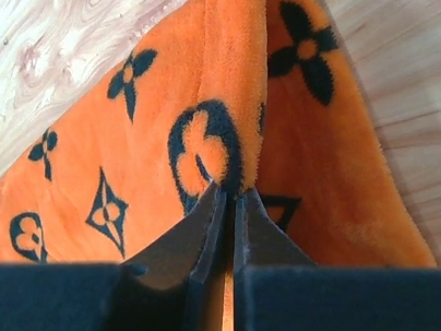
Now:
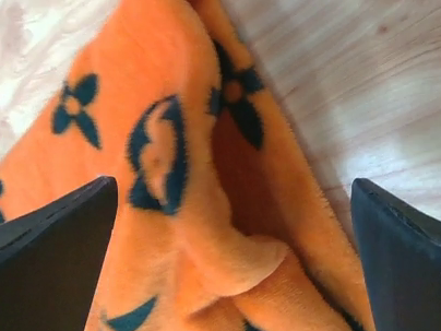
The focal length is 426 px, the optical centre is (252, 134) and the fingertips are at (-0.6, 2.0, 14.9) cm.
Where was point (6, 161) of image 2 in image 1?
[64, 116]
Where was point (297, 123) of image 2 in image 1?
[356, 63]
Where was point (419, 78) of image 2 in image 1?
out of view
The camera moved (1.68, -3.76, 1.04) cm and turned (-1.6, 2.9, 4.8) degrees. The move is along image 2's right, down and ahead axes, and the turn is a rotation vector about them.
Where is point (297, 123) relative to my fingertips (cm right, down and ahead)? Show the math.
Match in image 1: (356, 63)
Lens distortion: small
With the camera's turn undone = (356, 63) rotated by (1.6, -2.9, -4.8) degrees = (327, 44)
Parallax in y = 44 - 123 = -79 px
Pixels from centre = 44 - 134 = -90 px
Depth = (focal length · move down - pixels from centre · move ahead) / parallax = (426 · (-3.76) - (-90) · 1.04) / (-79) = (-1601.76 - (-93.6)) / (-79) = -1508.16 / (-79) = 19.1 cm
Right of the camera = (x - centre x) · depth / focal length = (297 - 252) · 19.1 / 426 = 2.0 cm
Down from the camera = (y - centre y) · depth / focal length = (123 - 134) · 19.1 / 426 = -0.5 cm
Offset = (right, down, depth) - fingertips = (2.0, -0.5, 19.1) - (-0.6, 2.0, 14.9) = (2.6, -2.5, 4.2) cm
Between the fingers? no
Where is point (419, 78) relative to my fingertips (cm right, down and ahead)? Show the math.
Match in image 1: out of view, so can't triangulate
Estimated depth ≈ 15.1 cm
Right of the camera = (x - centre x) · depth / focal length = (419 - 252) · 15.1 / 426 = 5.9 cm
Down from the camera = (y - centre y) · depth / focal length = (78 - 134) · 15.1 / 426 = -2.0 cm
Offset = (right, down, depth) - fingertips = (5.9, -2.0, 15.1) - (-0.6, 2.0, 14.9) = (6.5, -4.0, 0.2) cm
Between the fingers? no
